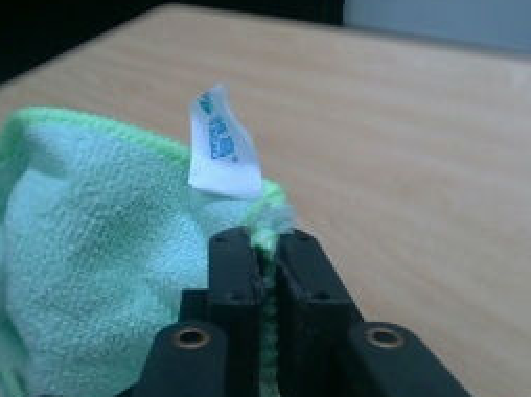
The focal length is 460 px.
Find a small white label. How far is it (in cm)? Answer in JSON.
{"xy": [226, 170], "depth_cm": 13.6}
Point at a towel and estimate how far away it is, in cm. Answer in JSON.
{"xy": [72, 224], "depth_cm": 12.1}
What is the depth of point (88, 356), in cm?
11.6
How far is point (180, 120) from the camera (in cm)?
40.5
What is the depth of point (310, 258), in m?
0.09
